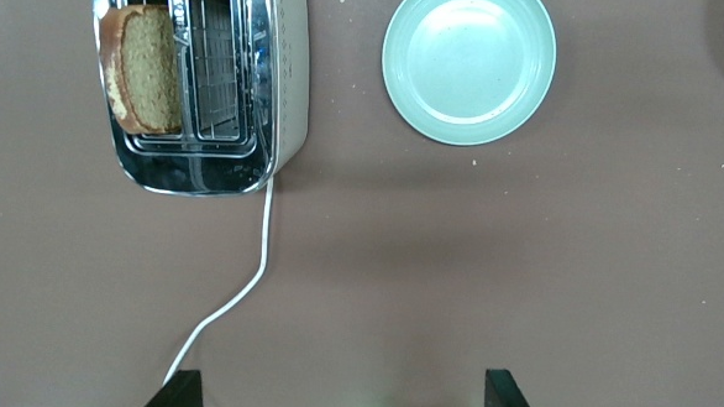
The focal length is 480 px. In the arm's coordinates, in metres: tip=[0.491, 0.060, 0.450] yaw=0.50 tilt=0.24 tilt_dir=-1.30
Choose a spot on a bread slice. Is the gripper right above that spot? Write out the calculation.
Bread slice: pixel (137, 32)
Going straight down, the gripper lands at: (387, 131)
Offset right in the picture ≈ -0.192 m
Offset up in the picture ≈ 0.121 m
Picture right, in the arm's axes = (cos(yaw), sin(yaw)) = (cos(0.50), sin(0.50)) = (0.878, 0.479)
Picture up, in the arm's axes = (-sin(yaw), cos(yaw)) = (-0.479, 0.878)
Move = offset right × picture right + offset up × picture up = -0.192 × (0.878, 0.479) + 0.121 × (-0.479, 0.878) = (-0.227, 0.014) m
Target = tip + move = (0.491, 0.060) + (-0.227, 0.014) = (0.264, 0.074) m
Length of the move = √((-0.227)² + 0.014²) = 0.227 m
Lined up (within 0.02 m)? 0.227 ≥ 0.02, so no
